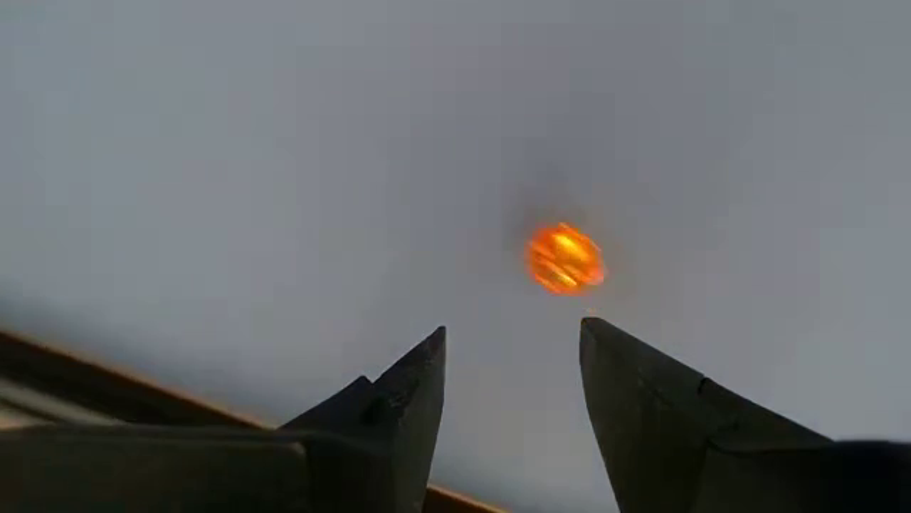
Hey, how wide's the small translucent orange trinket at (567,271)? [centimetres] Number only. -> 2.5
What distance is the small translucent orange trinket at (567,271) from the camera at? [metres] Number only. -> 0.153
